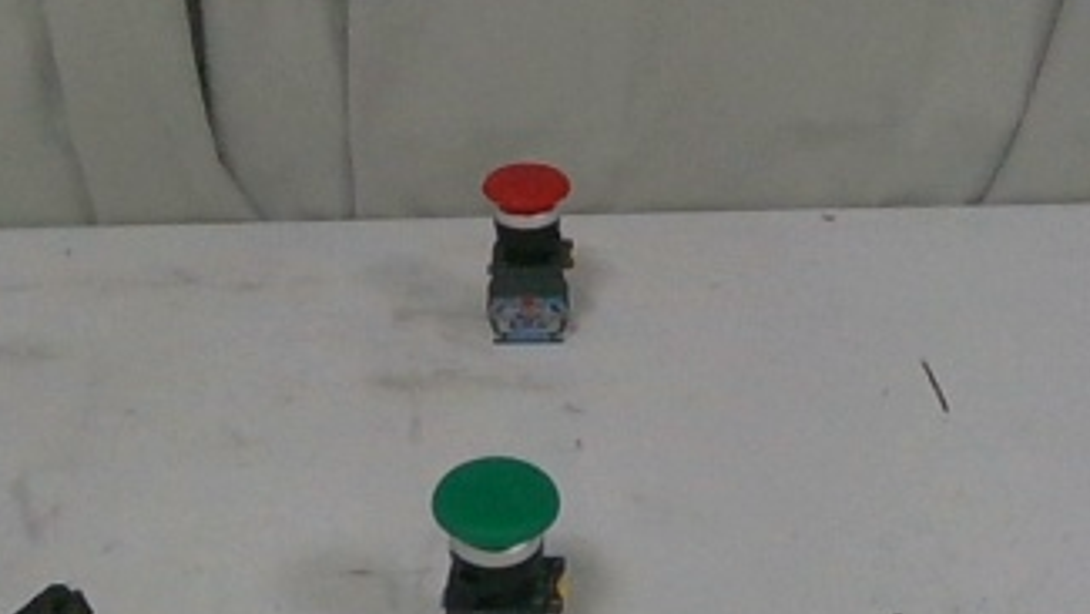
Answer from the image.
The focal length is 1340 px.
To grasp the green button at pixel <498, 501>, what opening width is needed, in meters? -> 0.04 meters
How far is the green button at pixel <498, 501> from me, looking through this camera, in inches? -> 16 inches
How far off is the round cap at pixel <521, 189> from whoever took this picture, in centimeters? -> 58 centimeters
